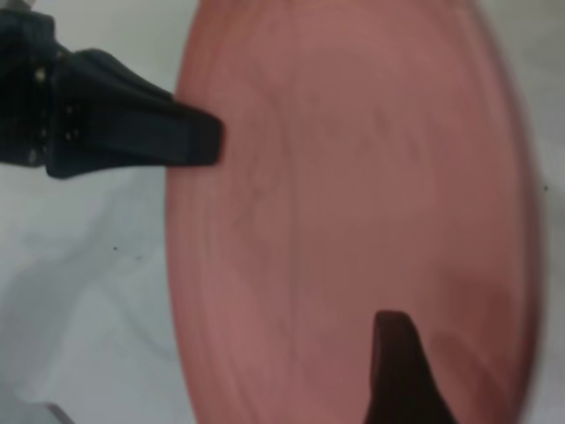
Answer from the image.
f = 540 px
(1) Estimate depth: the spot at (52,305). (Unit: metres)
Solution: Roughly 0.520 m from the viewpoint.
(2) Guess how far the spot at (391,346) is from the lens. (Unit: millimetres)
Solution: Maybe 105 mm.
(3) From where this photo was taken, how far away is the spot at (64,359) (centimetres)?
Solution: Its depth is about 48.2 cm.
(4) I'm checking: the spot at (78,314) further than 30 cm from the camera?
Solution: yes
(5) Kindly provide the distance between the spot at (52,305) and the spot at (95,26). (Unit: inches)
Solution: Estimated: 13.3 in.
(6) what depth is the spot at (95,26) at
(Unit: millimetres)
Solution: Roughly 648 mm.
